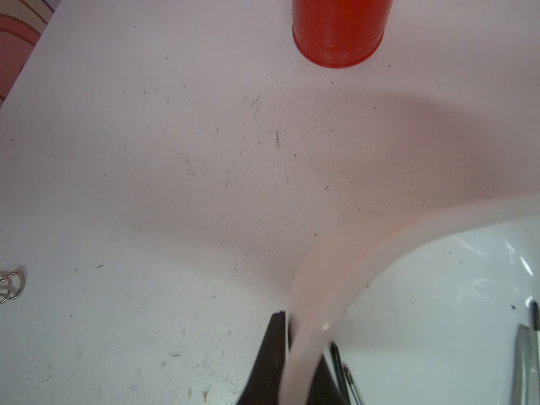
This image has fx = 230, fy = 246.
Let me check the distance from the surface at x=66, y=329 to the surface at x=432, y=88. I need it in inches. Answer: ~14.6 inches.
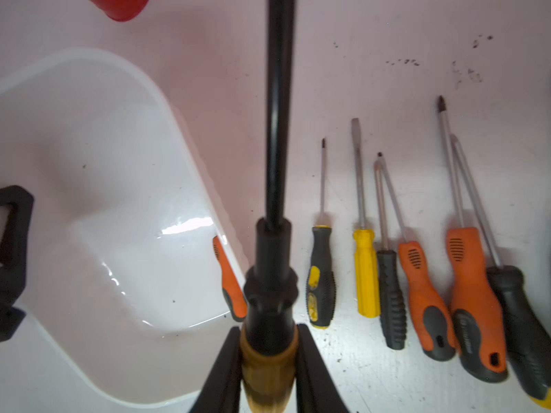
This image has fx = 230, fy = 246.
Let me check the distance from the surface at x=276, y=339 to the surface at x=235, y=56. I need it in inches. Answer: ~10.4 inches.
